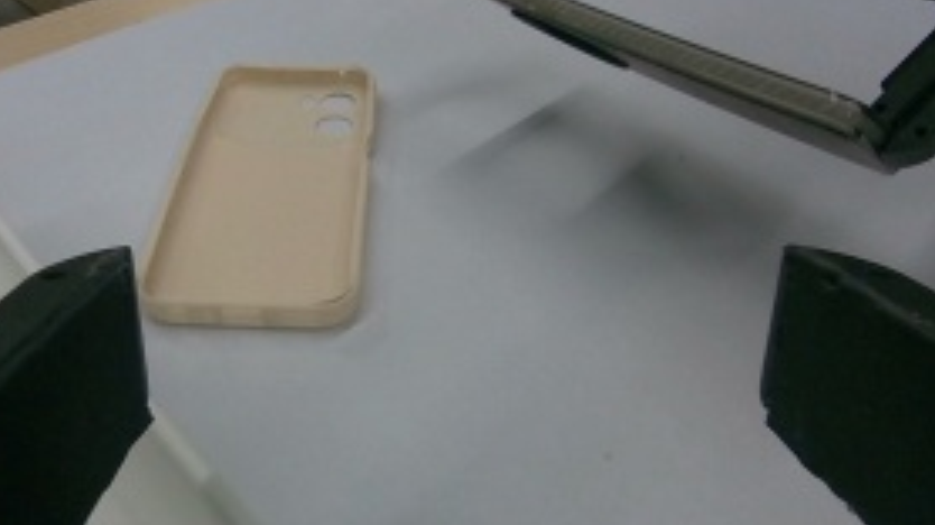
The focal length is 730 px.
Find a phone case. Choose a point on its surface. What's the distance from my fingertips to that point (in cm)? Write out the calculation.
Where the fingertips would meet: pixel (458, 277), depth ≈ 11.4 cm
Phone case: pixel (250, 264), depth ≈ 28.4 cm
Forward = object depth - fingertip depth = 28.4 - 11.4 = 17.0 cm
Right of the fingertips ≈ -6.6 cm
Down from the fingertips ≈ 0.6 cm
Total distance = √(forward² + right² + down²) = √(17.0² + (-6.6)² + 0.6²) = 18.2 cm
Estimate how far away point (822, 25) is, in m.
0.449
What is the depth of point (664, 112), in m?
0.379
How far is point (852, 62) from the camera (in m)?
0.414
